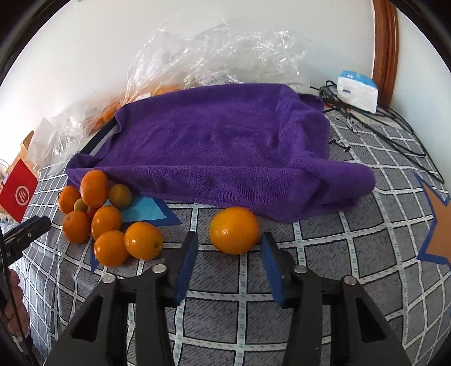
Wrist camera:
Which side is the lone orange at pixel (234, 229) on compared to the white charger in the image, right or left? -> left
Pick the purple towel at pixel (220, 143) as your reference: is the white charger to the left or to the right in the frame? -> right
So the gripper opens to 5cm. Is the lone orange at pixel (234, 229) too wide for it? -> no
